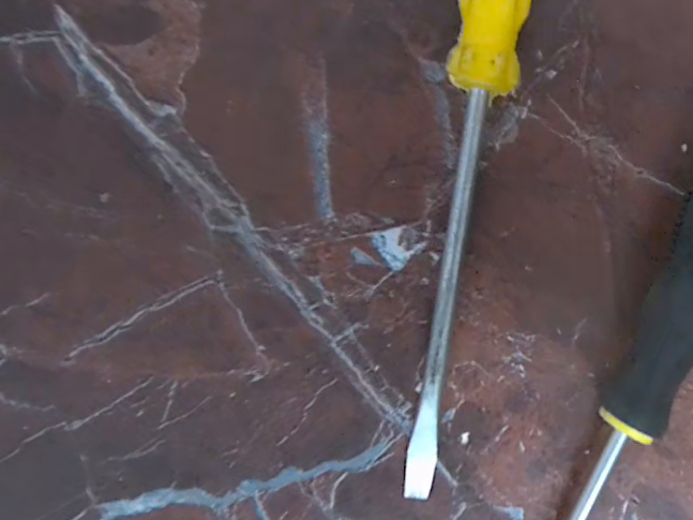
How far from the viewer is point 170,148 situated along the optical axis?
7.55 inches

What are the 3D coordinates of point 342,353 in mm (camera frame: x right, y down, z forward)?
(1, 21, 185)

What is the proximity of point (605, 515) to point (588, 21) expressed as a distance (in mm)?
118

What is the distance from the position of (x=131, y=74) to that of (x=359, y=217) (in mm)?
61

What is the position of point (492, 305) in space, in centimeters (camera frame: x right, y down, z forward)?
(3.6, 1.1, 17.9)

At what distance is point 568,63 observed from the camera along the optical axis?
17.7 centimetres

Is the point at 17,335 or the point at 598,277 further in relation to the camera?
the point at 17,335

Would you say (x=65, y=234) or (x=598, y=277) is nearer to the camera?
(x=598, y=277)

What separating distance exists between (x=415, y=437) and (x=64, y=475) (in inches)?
3.01

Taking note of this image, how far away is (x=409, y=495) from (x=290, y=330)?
4.6 centimetres

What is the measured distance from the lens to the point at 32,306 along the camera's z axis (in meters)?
0.196

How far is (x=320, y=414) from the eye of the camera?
0.185m

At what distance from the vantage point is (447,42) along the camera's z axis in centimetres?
18.2

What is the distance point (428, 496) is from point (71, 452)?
79 mm

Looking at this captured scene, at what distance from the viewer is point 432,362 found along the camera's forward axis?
0.577 ft

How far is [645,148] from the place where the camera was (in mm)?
173

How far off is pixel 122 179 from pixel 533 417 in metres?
0.110

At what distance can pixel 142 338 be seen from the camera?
192 millimetres

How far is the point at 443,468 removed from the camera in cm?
18.0

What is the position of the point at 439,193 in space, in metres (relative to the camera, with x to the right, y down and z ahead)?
(0.023, -0.015, 0.181)
